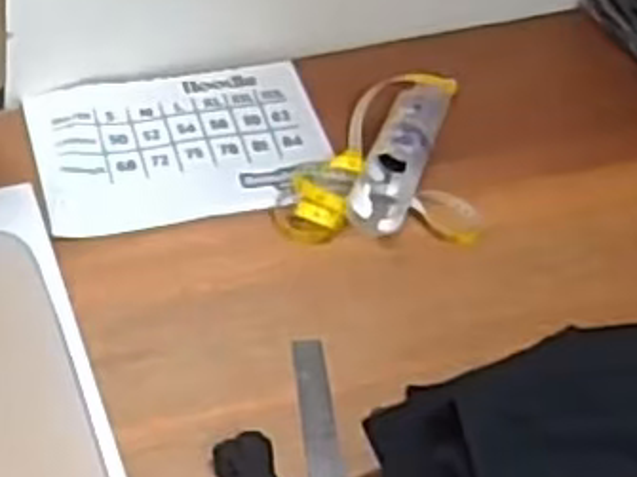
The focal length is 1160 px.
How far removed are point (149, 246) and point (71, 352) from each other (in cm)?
23.1

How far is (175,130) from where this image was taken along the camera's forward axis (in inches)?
46.84

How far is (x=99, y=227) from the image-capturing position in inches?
43.01

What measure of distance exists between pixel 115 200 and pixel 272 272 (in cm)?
17.3

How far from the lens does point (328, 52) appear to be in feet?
4.200

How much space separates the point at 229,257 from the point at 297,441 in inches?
8.16

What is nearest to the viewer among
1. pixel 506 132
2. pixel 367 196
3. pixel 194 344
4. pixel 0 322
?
pixel 0 322

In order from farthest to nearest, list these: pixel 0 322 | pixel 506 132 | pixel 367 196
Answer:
pixel 506 132
pixel 367 196
pixel 0 322

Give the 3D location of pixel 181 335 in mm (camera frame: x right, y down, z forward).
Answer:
(-121, 86, 1023)

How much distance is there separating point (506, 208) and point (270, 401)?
332mm

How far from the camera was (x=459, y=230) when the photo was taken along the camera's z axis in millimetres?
1126

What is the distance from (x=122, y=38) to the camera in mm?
1232

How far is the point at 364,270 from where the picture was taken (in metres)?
1.078

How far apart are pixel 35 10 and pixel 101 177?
0.694 ft

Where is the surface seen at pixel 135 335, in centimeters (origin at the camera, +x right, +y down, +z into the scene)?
(-16.1, 8.6, 101.8)

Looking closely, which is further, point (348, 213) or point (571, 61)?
point (571, 61)

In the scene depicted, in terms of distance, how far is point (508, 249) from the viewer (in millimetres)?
1127

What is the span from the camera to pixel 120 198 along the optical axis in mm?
1115

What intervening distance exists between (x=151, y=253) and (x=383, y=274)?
21.8cm

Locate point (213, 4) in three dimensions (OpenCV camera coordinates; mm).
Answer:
(-111, -250, 1225)

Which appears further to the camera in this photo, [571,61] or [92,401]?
[571,61]

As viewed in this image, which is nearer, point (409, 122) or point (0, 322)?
point (0, 322)

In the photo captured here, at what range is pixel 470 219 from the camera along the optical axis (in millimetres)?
1133
